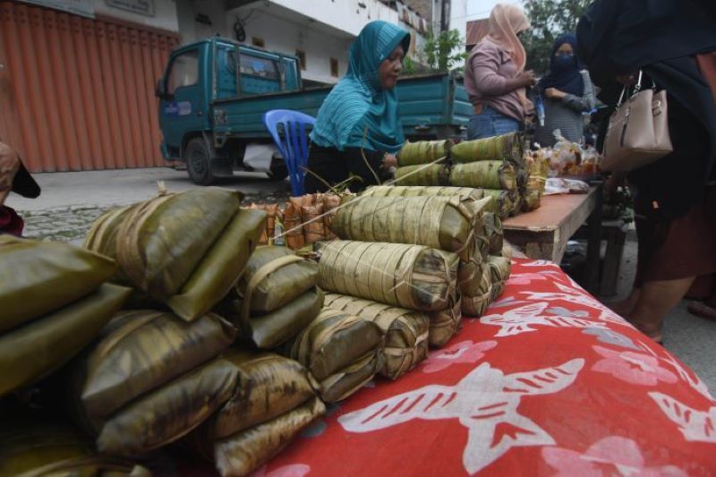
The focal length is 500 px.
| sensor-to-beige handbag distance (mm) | 1527 |
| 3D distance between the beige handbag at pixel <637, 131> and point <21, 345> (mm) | 1619 |
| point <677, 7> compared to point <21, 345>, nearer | point <21, 345> |
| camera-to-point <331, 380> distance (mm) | 828 |
